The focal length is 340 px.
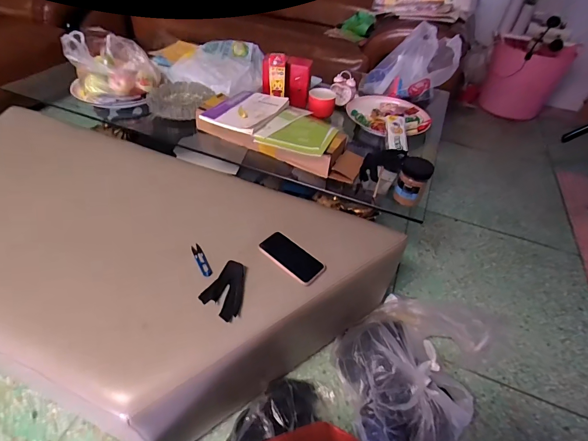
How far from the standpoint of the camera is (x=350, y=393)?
0.961m

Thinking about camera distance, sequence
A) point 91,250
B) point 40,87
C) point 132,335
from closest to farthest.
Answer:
point 132,335 → point 91,250 → point 40,87

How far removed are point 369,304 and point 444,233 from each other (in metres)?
0.706

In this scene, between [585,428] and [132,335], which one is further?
[585,428]

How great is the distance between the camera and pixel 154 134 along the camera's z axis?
1.222 m

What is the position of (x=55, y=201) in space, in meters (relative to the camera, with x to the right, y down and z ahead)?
(-0.592, -0.046, 0.854)

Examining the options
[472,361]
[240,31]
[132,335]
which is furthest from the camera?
[240,31]

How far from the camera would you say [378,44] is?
196.1cm

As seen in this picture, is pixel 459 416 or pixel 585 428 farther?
pixel 585 428

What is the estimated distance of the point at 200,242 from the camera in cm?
83.6

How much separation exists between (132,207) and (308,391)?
0.674 meters

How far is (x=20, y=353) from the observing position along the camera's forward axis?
0.630m

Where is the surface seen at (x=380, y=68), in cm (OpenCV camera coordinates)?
(37.7, -66.6, 150.5)

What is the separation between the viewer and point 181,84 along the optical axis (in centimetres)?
122.6

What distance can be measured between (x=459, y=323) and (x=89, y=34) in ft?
5.130

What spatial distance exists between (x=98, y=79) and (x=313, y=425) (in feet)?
4.139

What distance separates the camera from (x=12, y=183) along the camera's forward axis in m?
0.857

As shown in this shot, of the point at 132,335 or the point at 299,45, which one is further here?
the point at 299,45

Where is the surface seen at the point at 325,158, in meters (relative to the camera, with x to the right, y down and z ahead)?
(0.087, -0.172, 0.950)

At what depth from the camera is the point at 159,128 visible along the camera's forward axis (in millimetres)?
1187

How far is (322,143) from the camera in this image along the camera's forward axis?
0.991 meters

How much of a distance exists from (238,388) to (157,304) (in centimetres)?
29.4

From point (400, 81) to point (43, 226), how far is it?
51.04 inches
